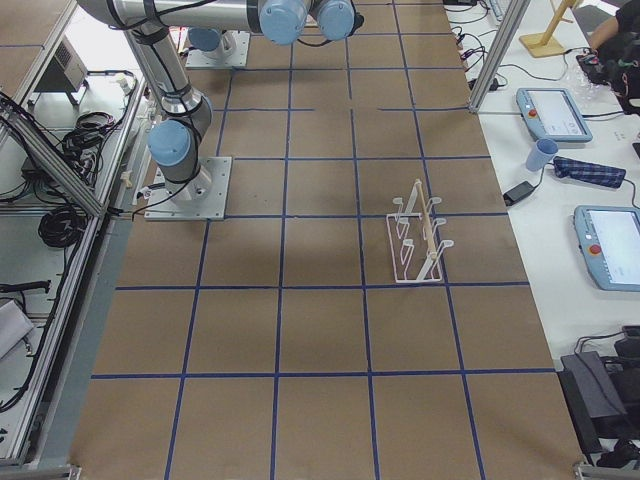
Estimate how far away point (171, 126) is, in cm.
104.1
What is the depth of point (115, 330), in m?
1.003
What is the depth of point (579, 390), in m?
0.915
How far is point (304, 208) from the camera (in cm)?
119.2
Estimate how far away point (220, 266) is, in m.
1.095
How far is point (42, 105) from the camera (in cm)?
237.1
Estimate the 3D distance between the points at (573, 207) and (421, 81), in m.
0.737
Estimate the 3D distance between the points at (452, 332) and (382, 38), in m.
1.307
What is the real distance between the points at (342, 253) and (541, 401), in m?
0.628
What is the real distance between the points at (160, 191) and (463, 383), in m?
1.062
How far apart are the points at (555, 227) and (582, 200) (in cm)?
16.8
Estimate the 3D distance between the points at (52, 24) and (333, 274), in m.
1.728
